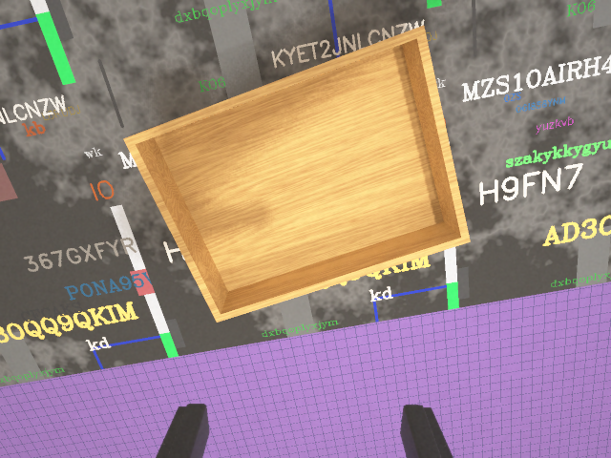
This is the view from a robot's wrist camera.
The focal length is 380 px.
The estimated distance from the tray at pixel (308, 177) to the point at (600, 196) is 310 millimeters.
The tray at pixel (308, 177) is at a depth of 389 millimeters.
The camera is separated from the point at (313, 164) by 384 millimeters.
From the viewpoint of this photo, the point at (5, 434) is 1717 millimeters away.
